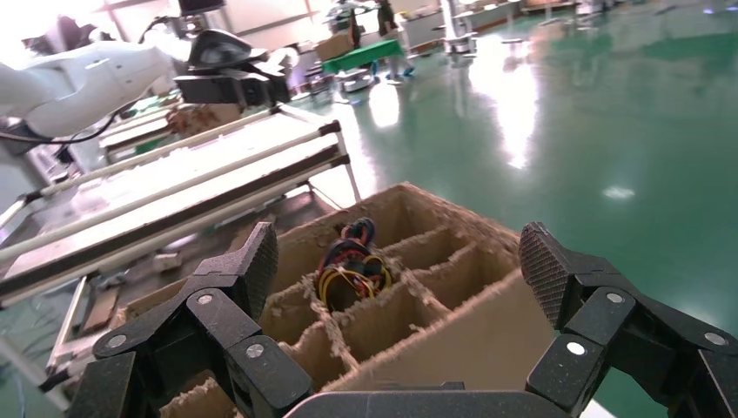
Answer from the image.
Check if the spot at pixel (121, 164) is closer to camera than the spot at pixel (533, 323). Reply YES or NO.
NO

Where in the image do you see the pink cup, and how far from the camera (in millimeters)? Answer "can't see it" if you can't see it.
can't see it

Tell me how far into the scene the spot at pixel (593, 176) sits, measured from the camera. Measure in millimeters. Roughly is fine.
2369 mm

Give a pixel on the brown divided carton, and its distance along the optical axis in millimeters. Answer "can't see it" if you can't see it.
(487, 340), 337 mm

